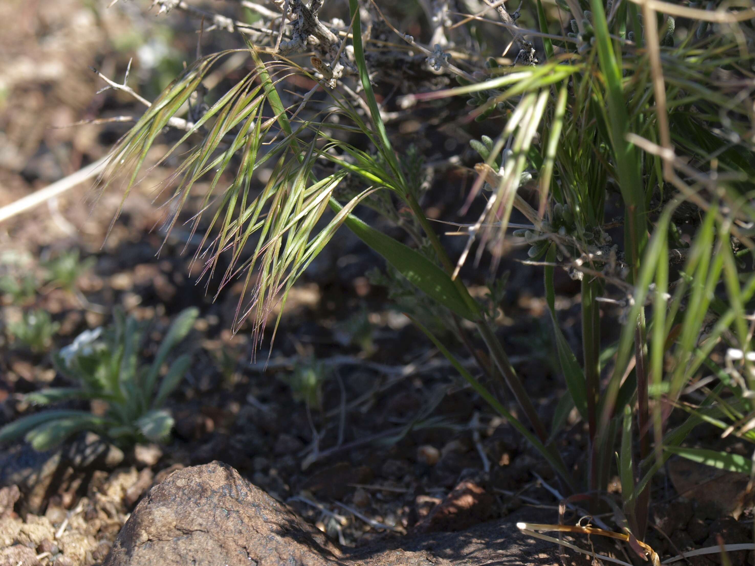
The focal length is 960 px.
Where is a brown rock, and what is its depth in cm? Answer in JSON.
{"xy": [460, 509], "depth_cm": 27.3}
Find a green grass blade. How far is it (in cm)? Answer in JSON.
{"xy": [564, 346], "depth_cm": 25.2}
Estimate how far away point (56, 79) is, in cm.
54.3
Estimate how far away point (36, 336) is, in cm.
37.6
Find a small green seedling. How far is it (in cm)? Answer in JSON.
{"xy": [67, 269], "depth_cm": 40.9}
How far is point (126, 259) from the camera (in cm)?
44.5
